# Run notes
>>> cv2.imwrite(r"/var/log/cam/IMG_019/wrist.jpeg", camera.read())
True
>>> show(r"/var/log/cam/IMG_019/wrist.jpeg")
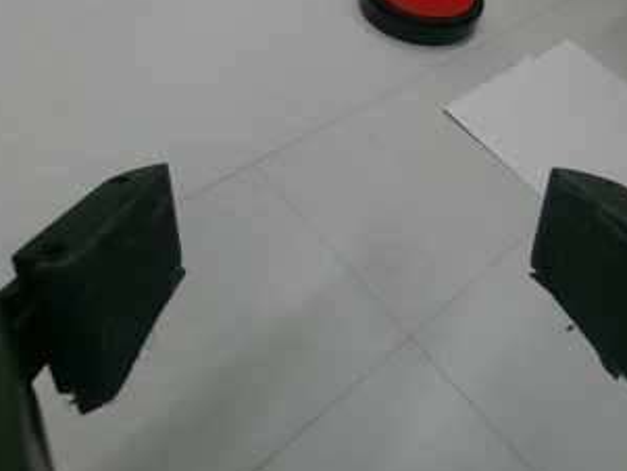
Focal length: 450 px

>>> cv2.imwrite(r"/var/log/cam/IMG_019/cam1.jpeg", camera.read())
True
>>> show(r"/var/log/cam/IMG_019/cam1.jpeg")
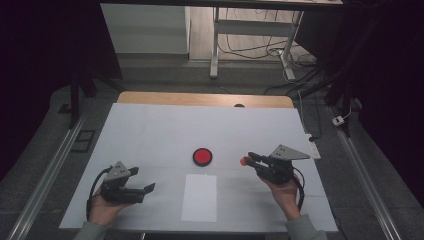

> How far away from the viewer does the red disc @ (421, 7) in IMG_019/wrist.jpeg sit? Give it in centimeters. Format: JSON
{"estimate_cm": 23.6}
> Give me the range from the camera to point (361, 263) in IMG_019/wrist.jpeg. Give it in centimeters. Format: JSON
{"estimate_cm": 16.6}
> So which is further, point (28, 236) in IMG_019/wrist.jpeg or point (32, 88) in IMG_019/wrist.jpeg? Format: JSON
{"estimate": "point (32, 88) in IMG_019/wrist.jpeg"}
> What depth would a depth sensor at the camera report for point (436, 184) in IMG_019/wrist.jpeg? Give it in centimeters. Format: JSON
{"estimate_cm": 18.9}
